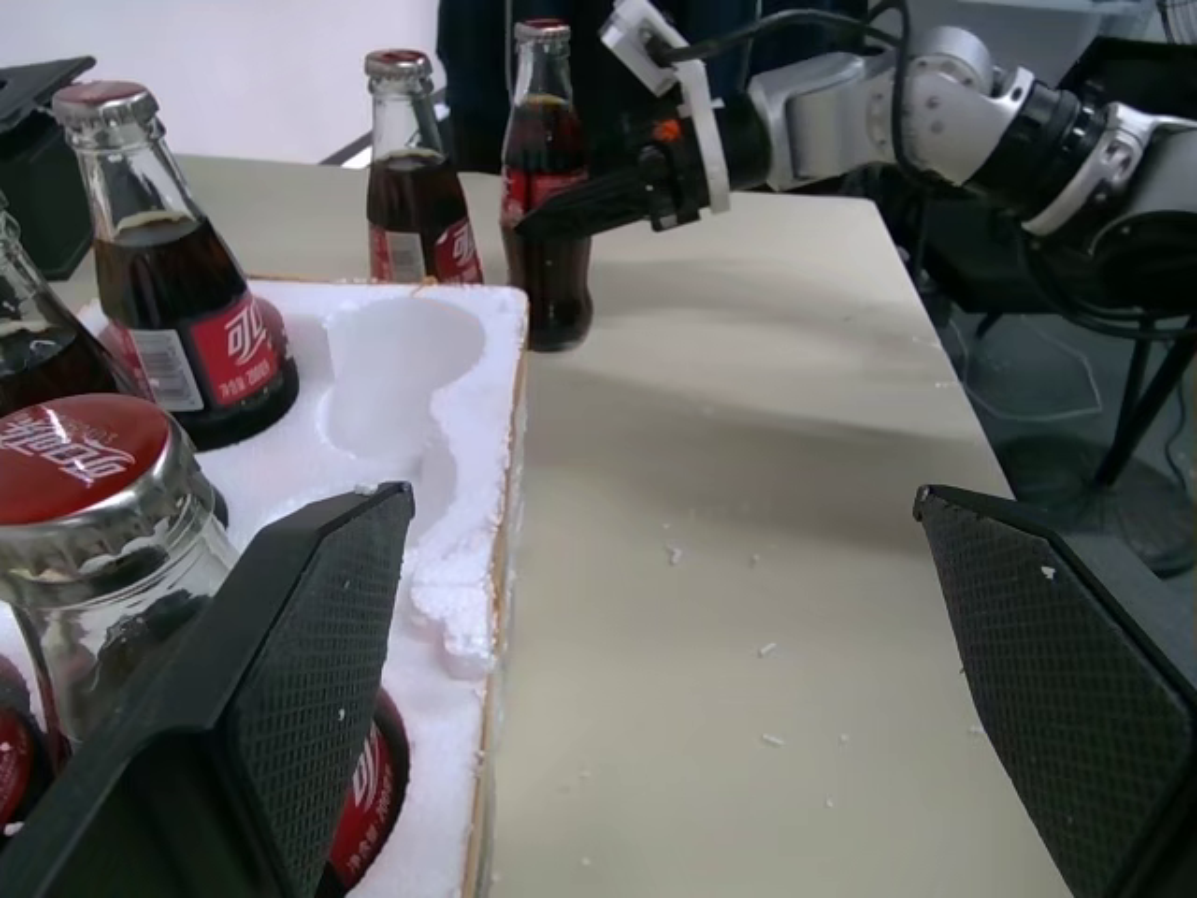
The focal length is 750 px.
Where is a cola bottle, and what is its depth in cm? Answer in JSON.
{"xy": [547, 144], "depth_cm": 38.9}
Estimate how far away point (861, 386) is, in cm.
43.6
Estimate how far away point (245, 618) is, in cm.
6.5
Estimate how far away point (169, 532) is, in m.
0.095
